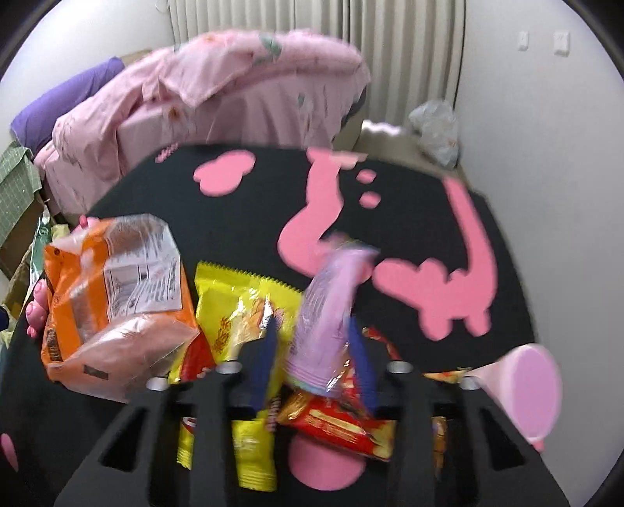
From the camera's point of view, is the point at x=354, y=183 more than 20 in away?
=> no
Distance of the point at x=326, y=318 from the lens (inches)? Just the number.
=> 4.7
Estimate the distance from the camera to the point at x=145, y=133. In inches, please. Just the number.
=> 14.2
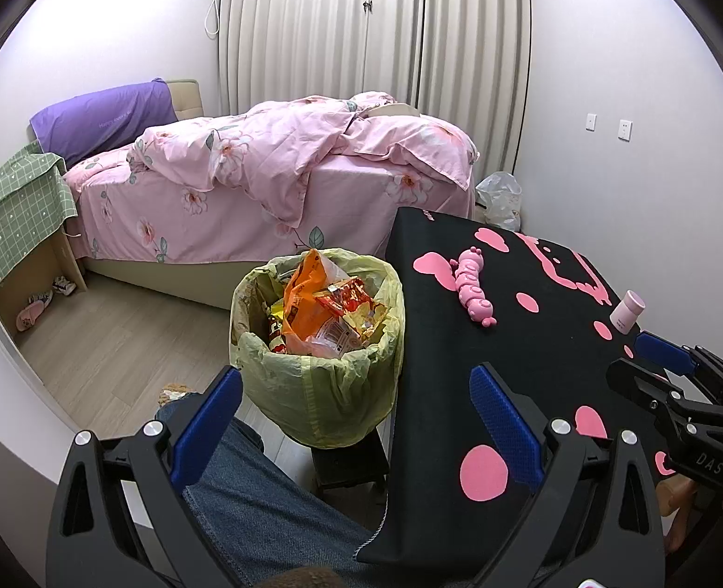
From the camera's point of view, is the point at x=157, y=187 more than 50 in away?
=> no
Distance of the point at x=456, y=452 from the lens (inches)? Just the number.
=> 7.6
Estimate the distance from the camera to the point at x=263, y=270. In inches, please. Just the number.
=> 15.2
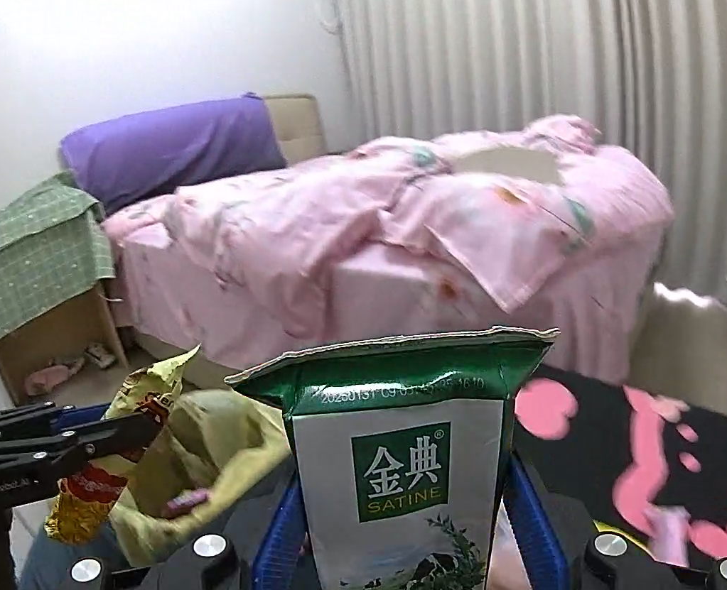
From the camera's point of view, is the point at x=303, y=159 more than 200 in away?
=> no
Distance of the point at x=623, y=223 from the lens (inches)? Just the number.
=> 23.7
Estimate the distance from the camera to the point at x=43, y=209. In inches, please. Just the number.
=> 53.2
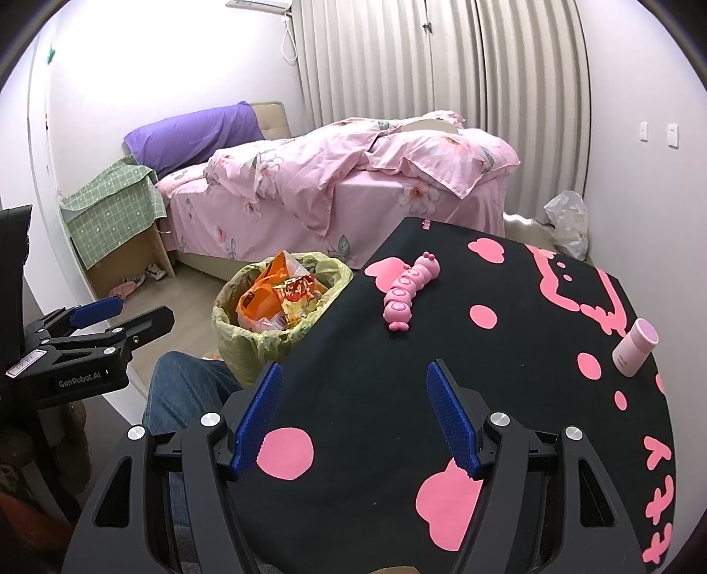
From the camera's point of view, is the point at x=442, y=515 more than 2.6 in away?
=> yes
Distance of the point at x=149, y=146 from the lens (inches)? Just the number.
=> 48.9
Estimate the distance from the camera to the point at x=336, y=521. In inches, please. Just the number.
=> 5.9
